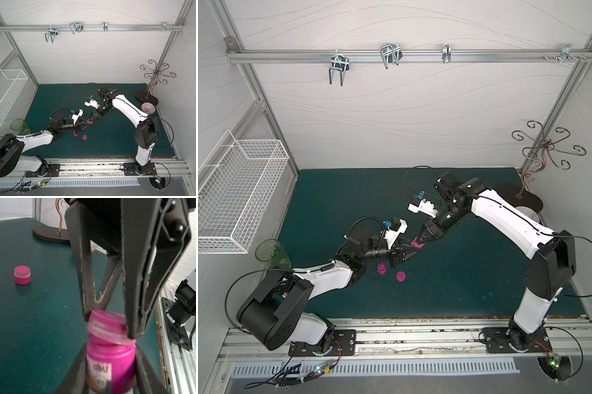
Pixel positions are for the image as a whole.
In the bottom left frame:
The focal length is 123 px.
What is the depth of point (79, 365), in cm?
6.6
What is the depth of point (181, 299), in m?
0.382
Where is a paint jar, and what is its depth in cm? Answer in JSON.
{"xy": [110, 361], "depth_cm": 6.8}
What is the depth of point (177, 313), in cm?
39.8
